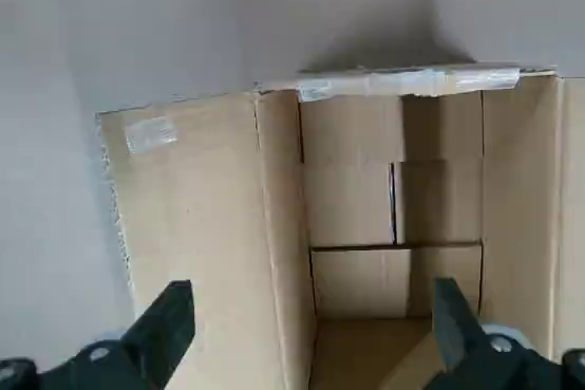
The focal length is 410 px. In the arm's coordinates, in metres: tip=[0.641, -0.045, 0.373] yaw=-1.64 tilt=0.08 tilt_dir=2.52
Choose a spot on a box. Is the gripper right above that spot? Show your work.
Box: pixel (222, 178)
Where the gripper would land: (346, 127)
Gap right in the image ≈ -0.084 m
Gap up in the image ≈ -0.001 m
Image right, in the arm's axes = (cos(yaw), sin(yaw)) = (cos(-1.64), sin(-1.64)) = (-0.069, -0.998)
Image up, in the arm's axes = (-sin(yaw), cos(yaw)) = (0.998, -0.069)
Move = gap right * image right + gap up * image up = -0.084 * (-0.069, -0.998) + (-0.001) * (0.998, -0.069) = (0.005, 0.084) m
New position = tip + move = (0.641, -0.045) + (0.005, 0.084) = (0.646, 0.039) m
Length of the move = sqrt(0.005^2 + 0.084^2) = 0.084 m
Lined up (within 0.02 m)? 0.084 >= 0.02, so no
